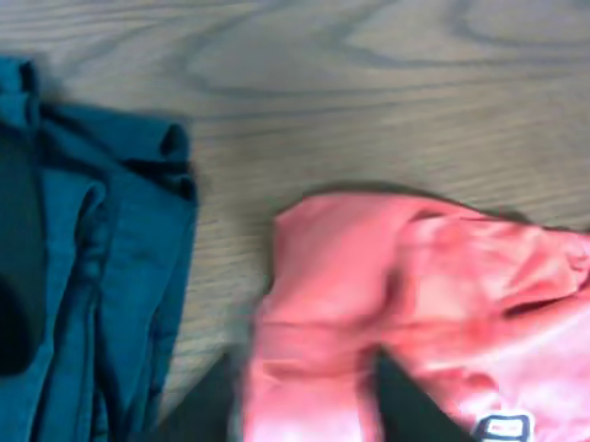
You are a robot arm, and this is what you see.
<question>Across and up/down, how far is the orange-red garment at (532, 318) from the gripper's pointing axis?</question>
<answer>right: 14.7 centimetres / down: 9.6 centimetres</answer>
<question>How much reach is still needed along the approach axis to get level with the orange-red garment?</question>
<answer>13.2 centimetres</answer>
